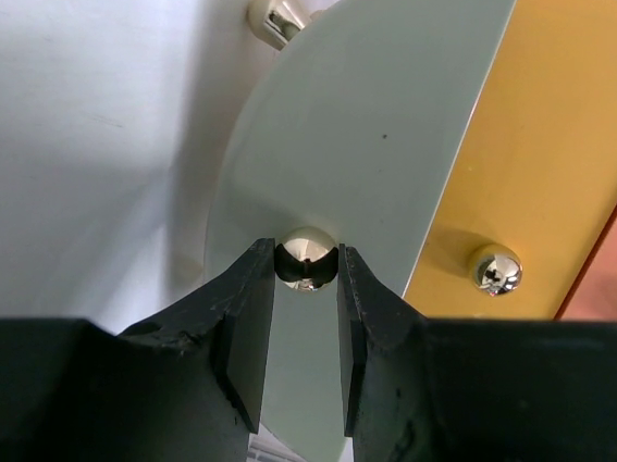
One statement says the small shiny knob @ (x=494, y=265) is right of the image centre; another says it is left. Which should be rejected, the first or the second?
the second
If tape were laid horizontally from the left edge of the picture, which would it reach using less tape, the small shiny knob @ (x=494, y=265) or the silver knob @ (x=276, y=15)?
the silver knob
In a top-to-bottom list of what's in the photo, would the small shiny knob @ (x=494, y=265) be placed ahead of the silver knob @ (x=276, y=15)?
no
